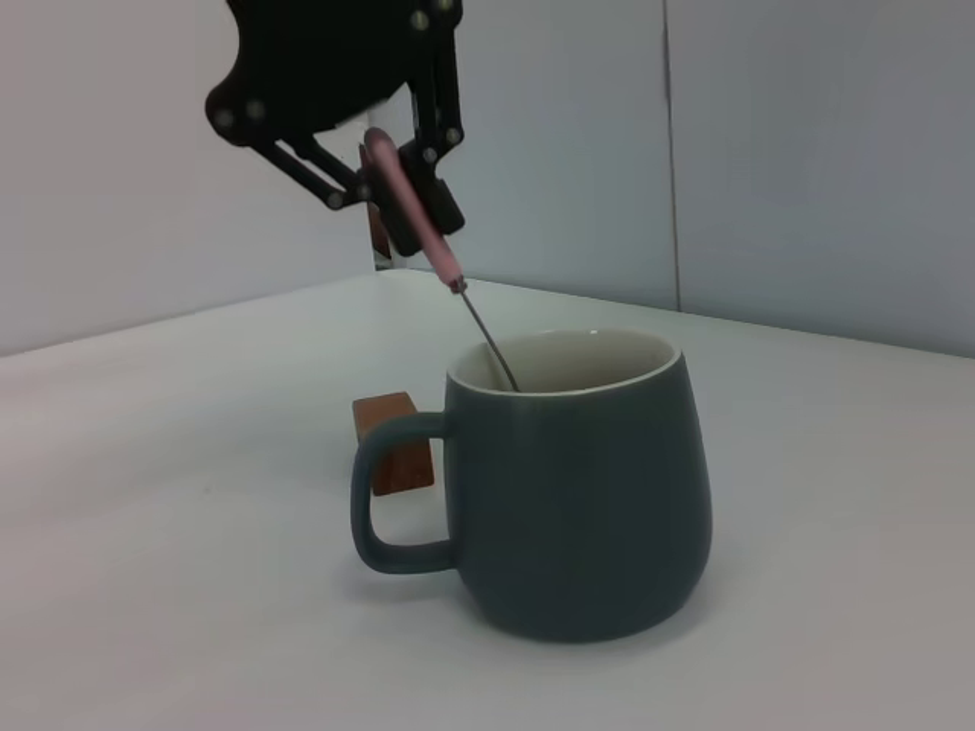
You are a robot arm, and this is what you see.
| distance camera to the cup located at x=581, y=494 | 28 centimetres. |
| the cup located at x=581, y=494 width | 12 centimetres. |
